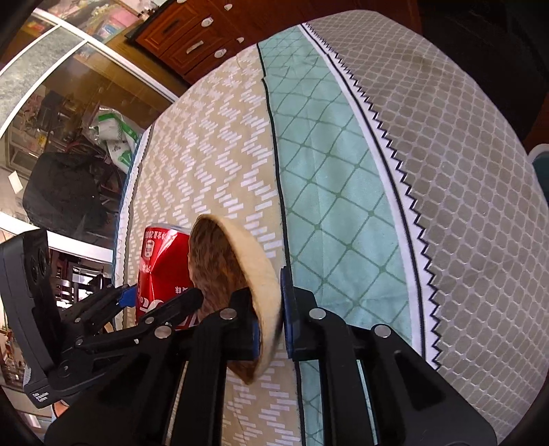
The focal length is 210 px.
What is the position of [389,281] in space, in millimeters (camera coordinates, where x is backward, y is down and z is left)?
(-108, 36, -70)

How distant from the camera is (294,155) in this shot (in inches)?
6.61

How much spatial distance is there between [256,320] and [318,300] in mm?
59

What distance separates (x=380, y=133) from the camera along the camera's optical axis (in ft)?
0.441

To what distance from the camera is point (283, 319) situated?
0.294ft

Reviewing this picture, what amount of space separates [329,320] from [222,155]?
193mm

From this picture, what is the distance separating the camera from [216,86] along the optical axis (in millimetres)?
280

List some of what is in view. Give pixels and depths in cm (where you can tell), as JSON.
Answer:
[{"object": "brown wooden bowl", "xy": [237, 275]}, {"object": "can", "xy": [161, 271], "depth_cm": 13.6}]

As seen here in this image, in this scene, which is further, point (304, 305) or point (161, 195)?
point (161, 195)

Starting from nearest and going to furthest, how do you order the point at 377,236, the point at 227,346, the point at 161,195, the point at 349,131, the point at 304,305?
the point at 227,346 → the point at 304,305 → the point at 377,236 → the point at 349,131 → the point at 161,195

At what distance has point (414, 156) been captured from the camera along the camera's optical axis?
11.7 cm

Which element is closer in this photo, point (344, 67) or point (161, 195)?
point (344, 67)

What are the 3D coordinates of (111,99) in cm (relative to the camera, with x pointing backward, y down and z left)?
(-65.0, -57.4, 76.1)

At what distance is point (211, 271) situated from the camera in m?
0.142

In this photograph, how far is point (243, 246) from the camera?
0.102 meters

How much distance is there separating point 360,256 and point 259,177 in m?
0.106

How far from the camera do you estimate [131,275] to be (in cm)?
26.1

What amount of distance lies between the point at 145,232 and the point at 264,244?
0.097 m
